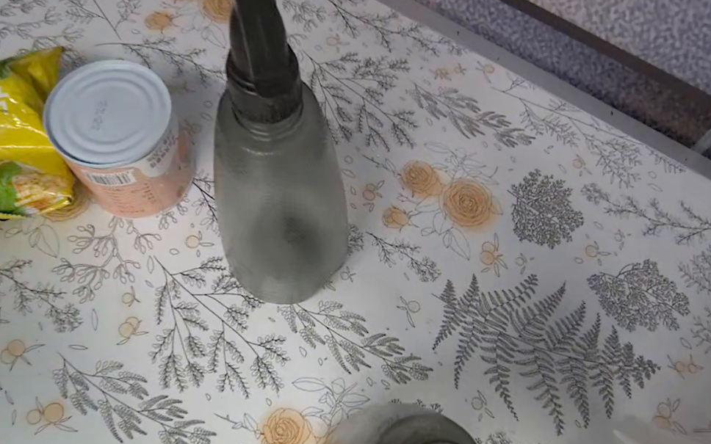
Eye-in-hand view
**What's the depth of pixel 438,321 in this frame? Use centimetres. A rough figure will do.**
About 33cm.

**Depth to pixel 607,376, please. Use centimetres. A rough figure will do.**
About 33cm.

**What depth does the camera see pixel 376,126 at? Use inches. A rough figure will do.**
About 16in.

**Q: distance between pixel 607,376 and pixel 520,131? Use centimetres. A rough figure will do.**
About 19cm.

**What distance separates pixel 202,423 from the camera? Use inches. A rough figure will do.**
About 11in.

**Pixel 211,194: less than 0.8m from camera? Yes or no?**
Yes.

